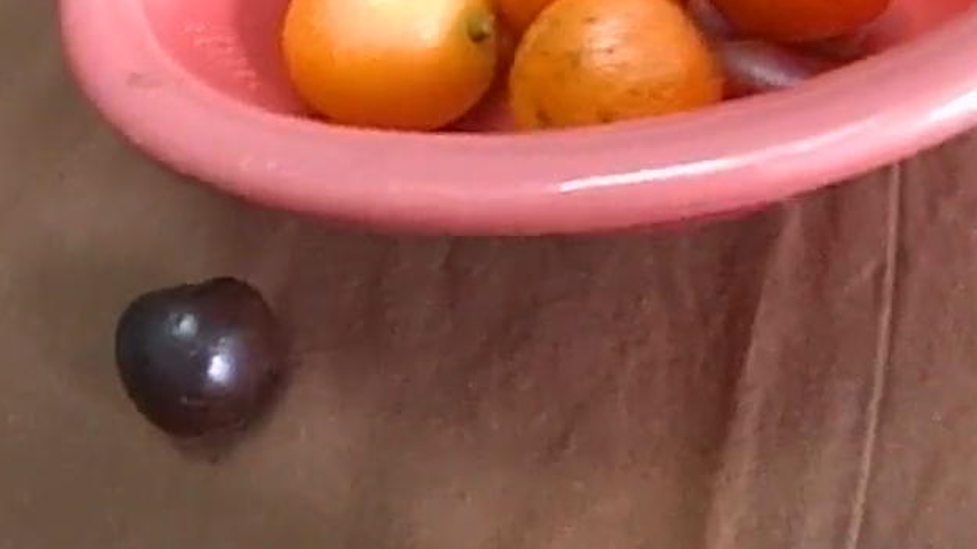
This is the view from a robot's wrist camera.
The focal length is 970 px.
Q1. Suppose two grippers wait at opposite side edges of the image. Which one, left or right, has the shorter reach to the dark fruit located at (200, 351)?
[1] left
[2] right
A1. 1

Q2. Is it true that the dark fruit located at (200, 351) is anywhere but the left half of the image?
[1] no
[2] yes
A2. 1

